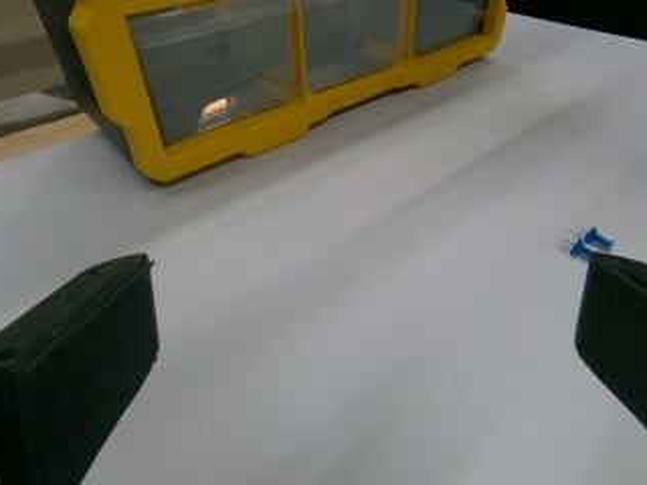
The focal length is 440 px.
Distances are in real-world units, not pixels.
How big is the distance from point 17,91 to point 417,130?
115.2cm

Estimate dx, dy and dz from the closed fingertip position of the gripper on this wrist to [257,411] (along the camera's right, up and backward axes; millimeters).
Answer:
(-35, -61, -65)

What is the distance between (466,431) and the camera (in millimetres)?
170

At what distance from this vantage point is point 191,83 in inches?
11.06

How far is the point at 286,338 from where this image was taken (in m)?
0.205

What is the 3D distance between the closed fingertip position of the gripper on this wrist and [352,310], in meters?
0.107

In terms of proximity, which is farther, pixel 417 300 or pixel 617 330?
pixel 417 300

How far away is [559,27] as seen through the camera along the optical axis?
54.8cm

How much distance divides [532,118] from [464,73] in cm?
10.7

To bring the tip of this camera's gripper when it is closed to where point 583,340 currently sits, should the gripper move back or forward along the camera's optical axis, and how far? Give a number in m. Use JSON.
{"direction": "back", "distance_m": 0.032}

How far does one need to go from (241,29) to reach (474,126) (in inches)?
7.71

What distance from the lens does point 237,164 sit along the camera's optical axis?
0.322 meters

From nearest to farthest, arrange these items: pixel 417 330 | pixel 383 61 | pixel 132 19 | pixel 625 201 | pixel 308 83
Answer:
pixel 417 330 → pixel 132 19 → pixel 625 201 → pixel 308 83 → pixel 383 61

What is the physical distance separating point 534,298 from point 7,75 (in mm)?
1286

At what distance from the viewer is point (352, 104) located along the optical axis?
395 mm

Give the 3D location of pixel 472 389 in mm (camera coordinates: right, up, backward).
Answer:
(62, -61, -183)

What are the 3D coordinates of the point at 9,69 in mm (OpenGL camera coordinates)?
(-763, 420, -1051)

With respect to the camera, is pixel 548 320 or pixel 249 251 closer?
pixel 548 320

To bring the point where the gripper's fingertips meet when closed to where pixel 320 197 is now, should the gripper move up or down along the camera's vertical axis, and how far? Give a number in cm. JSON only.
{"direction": "up", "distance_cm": 3.7}

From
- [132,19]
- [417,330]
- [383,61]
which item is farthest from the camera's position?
[383,61]

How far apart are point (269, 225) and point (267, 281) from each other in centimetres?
4.8

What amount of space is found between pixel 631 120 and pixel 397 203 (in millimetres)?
230

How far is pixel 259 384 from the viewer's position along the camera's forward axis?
187mm

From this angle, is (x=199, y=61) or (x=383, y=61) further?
(x=383, y=61)

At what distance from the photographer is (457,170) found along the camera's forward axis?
0.309 m

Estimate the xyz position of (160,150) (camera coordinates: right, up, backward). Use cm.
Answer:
(-10.3, 5.8, -27.6)

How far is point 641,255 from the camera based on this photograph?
240 millimetres
